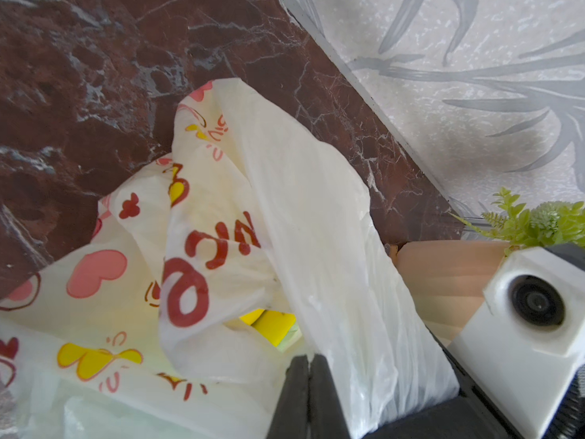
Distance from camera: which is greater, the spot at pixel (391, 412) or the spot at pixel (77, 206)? The more distant is the spot at pixel (77, 206).
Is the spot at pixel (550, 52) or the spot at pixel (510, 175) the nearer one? It's the spot at pixel (550, 52).
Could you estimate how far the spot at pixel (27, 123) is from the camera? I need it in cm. Maybe 21.5 cm.
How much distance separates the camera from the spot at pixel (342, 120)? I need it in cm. That's 41.4 cm.
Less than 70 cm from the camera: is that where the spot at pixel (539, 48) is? yes
